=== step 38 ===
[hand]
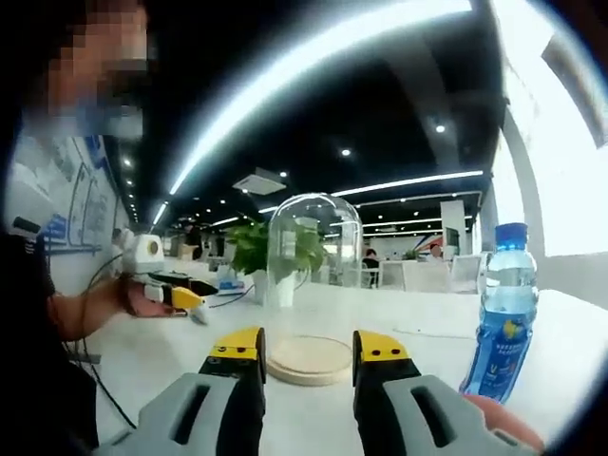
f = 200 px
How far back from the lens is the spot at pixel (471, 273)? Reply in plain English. The spot at pixel (471, 273) appears at a camera distance of 165 cm.
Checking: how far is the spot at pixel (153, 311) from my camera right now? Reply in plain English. Relative to the camera, the spot at pixel (153, 311) sits at a depth of 24 cm.
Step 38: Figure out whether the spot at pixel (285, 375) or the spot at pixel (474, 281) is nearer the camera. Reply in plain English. Between the spot at pixel (285, 375) and the spot at pixel (474, 281), the nearer to the camera turns out to be the spot at pixel (285, 375).
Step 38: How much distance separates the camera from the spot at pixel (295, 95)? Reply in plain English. By my estimate, the spot at pixel (295, 95) is 211 cm from the camera.
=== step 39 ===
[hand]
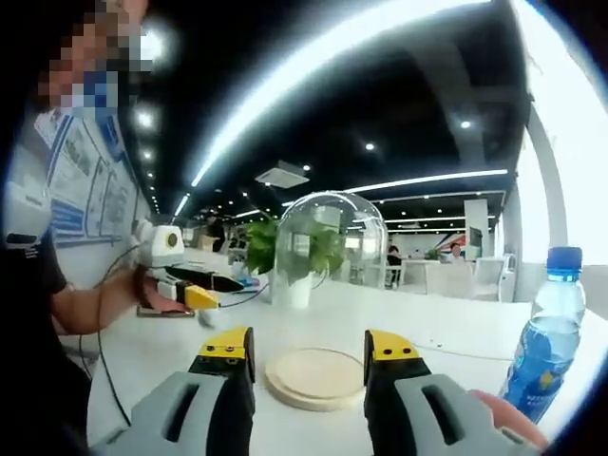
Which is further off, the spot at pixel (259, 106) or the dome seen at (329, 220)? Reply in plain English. Comparing the spot at pixel (259, 106) with the dome seen at (329, 220), the object at greater depth is the spot at pixel (259, 106).
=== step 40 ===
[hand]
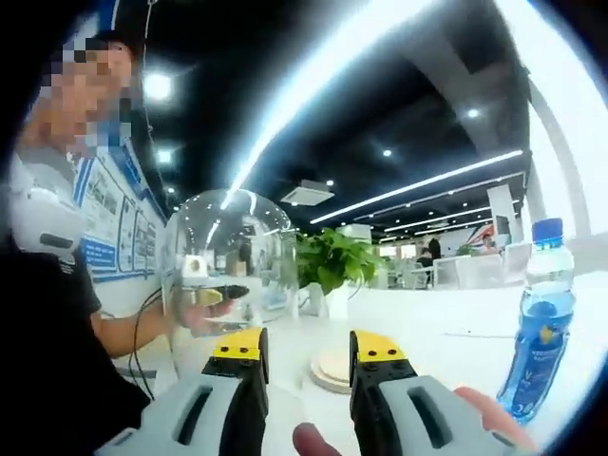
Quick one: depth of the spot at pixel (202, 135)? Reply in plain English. The spot at pixel (202, 135) has a depth from the camera of 244 cm.
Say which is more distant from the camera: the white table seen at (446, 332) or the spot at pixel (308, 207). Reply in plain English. Of the white table seen at (446, 332) and the spot at pixel (308, 207), the camera is farther from the spot at pixel (308, 207).
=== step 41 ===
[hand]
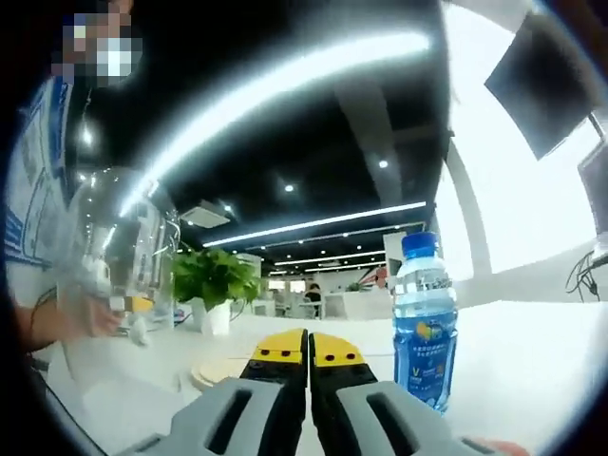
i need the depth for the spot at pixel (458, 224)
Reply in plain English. The distance from the camera to the spot at pixel (458, 224) is 244 cm.
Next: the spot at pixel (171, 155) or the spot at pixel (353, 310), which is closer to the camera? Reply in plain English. Comparing the spot at pixel (171, 155) and the spot at pixel (353, 310), the smaller distance from the camera belongs to the spot at pixel (353, 310).
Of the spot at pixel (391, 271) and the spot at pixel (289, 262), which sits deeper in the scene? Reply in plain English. Comparing the spot at pixel (391, 271) with the spot at pixel (289, 262), the object at greater depth is the spot at pixel (289, 262).
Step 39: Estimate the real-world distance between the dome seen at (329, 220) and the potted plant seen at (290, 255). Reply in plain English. The actual distance between the dome seen at (329, 220) and the potted plant seen at (290, 255) is close to 6 cm.
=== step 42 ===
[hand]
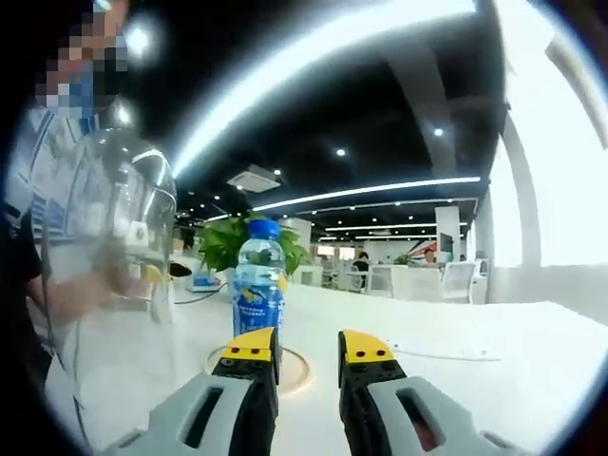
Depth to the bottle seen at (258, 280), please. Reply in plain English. Seen from the camera, the bottle seen at (258, 280) lies at a depth of 23 cm.
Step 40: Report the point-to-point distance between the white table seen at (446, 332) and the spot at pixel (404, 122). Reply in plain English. From the white table seen at (446, 332) to the spot at pixel (404, 122) it is 284 cm.
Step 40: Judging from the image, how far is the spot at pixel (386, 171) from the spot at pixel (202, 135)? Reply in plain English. Between the spot at pixel (386, 171) and the spot at pixel (202, 135), the distance is 325 cm.
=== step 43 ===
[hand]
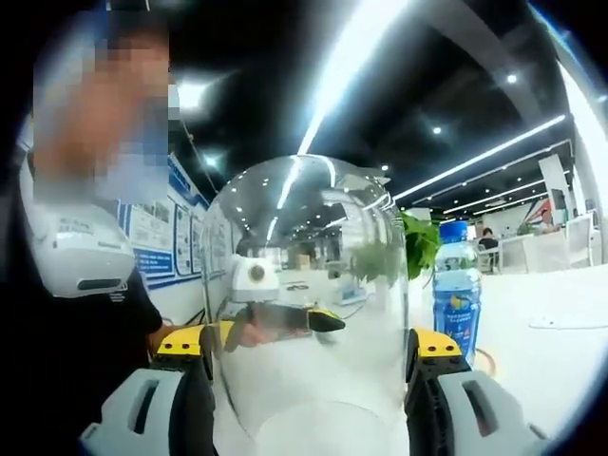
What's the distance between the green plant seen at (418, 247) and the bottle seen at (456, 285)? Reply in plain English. The green plant seen at (418, 247) and the bottle seen at (456, 285) are 34 cm apart.
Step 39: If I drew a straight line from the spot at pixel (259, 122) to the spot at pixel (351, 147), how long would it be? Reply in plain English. In the real scene, the spot at pixel (259, 122) and the spot at pixel (351, 147) are separated by 155 cm, point to point.
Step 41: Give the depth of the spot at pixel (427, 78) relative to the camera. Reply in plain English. The z-distance from the camera to the spot at pixel (427, 78) is 150 cm.
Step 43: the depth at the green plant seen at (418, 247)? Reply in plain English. The green plant seen at (418, 247) has a depth from the camera of 50 cm.
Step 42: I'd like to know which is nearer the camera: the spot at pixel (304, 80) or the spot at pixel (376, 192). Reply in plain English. Comparing the spot at pixel (304, 80) with the spot at pixel (376, 192), the nearer to the camera is the spot at pixel (304, 80).
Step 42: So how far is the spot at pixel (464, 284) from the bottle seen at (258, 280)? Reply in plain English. The spot at pixel (464, 284) and the bottle seen at (258, 280) are 223 cm apart.
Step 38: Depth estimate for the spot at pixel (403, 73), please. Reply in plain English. Seen from the camera, the spot at pixel (403, 73) lies at a depth of 155 cm.
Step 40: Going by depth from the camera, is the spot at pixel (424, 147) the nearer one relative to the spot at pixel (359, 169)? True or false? True
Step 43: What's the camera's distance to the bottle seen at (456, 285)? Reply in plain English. Seen from the camera, the bottle seen at (456, 285) lies at a depth of 18 cm.
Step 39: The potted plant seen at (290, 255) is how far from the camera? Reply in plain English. The distance between the lens and the potted plant seen at (290, 255) is 23 cm.
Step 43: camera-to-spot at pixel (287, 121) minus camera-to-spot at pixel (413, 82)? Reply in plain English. Depth-wise, the spot at pixel (287, 121) exceeds the spot at pixel (413, 82) by 77 cm.
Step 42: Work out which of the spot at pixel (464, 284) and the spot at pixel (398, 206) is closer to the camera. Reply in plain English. Between the spot at pixel (464, 284) and the spot at pixel (398, 206), the one that comes first in depth is the spot at pixel (464, 284).
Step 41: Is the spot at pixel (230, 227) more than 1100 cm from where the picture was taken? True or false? False
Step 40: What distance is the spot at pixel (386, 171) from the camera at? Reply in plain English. The spot at pixel (386, 171) lies at roughly 354 cm from the camera.
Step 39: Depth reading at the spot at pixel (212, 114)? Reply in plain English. The spot at pixel (212, 114) lies at roughly 235 cm from the camera.
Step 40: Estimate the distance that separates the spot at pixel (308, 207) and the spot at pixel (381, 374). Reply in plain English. The vector from the spot at pixel (308, 207) to the spot at pixel (381, 374) has a length of 509 cm.
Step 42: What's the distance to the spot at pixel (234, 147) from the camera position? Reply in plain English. The camera is separated from the spot at pixel (234, 147) by 315 cm.
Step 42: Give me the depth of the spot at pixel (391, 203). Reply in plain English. The depth of the spot at pixel (391, 203) is 470 cm.
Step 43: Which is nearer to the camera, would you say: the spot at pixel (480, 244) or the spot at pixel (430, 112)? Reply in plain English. Between the spot at pixel (480, 244) and the spot at pixel (430, 112), the lens is nearest to the spot at pixel (430, 112).
